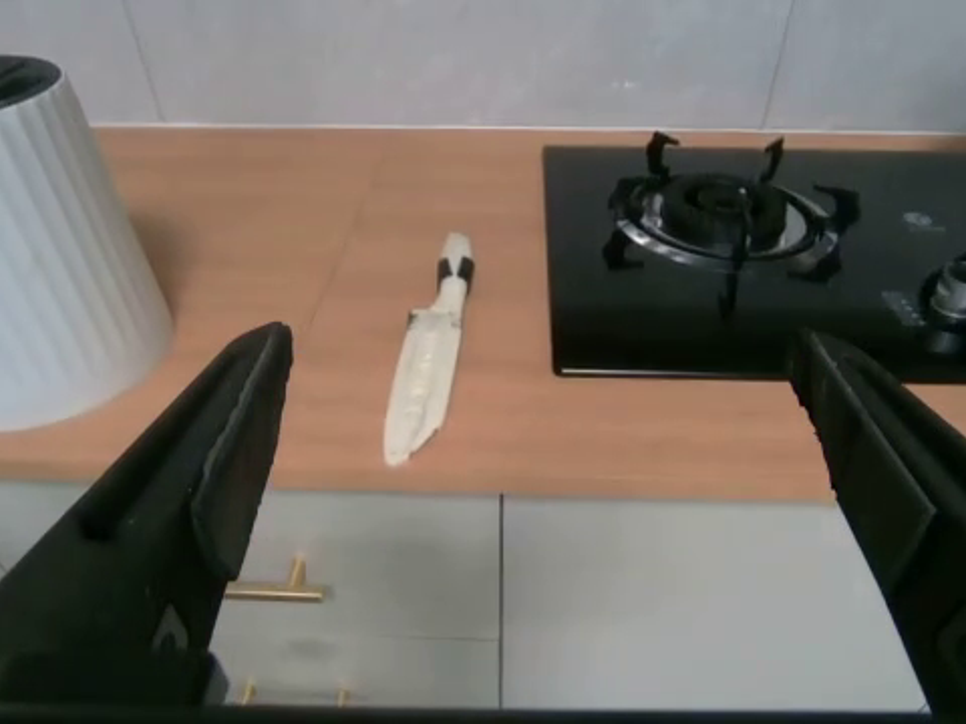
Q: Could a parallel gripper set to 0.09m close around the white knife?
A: Yep
